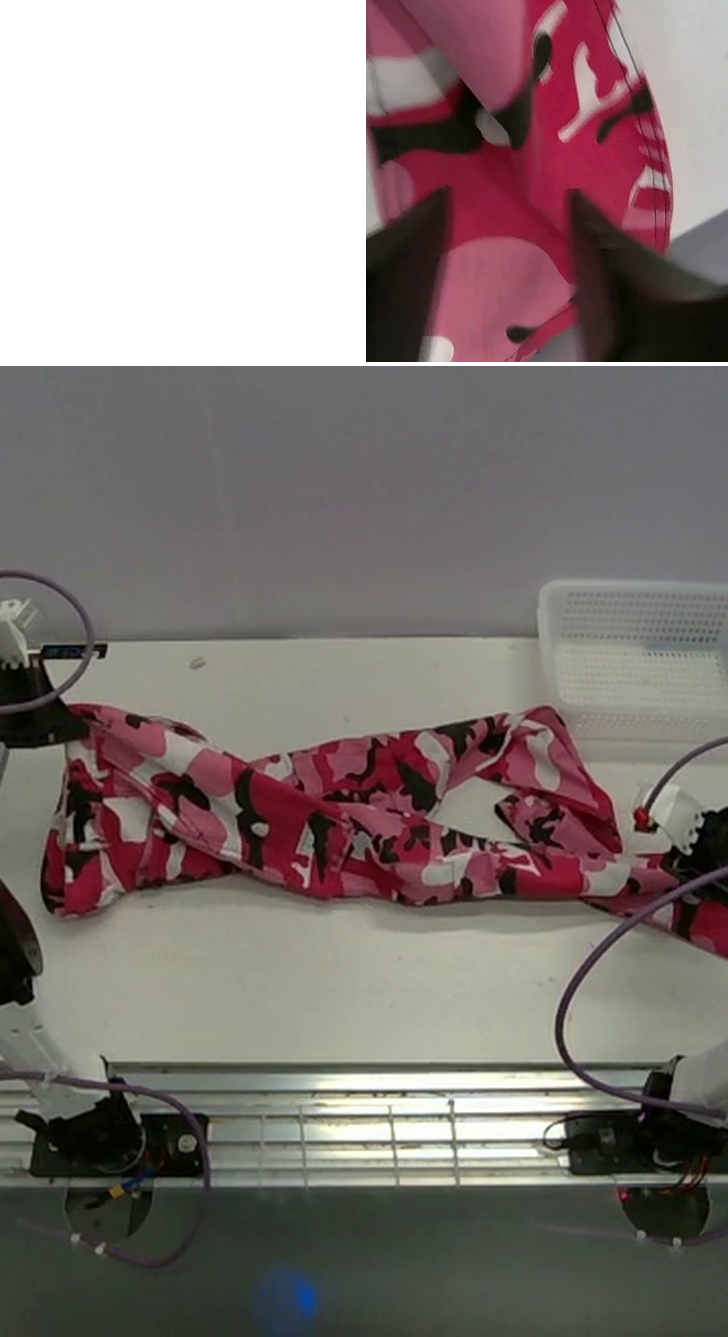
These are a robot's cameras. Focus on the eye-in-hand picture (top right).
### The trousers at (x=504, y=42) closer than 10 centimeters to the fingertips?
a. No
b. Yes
b. Yes

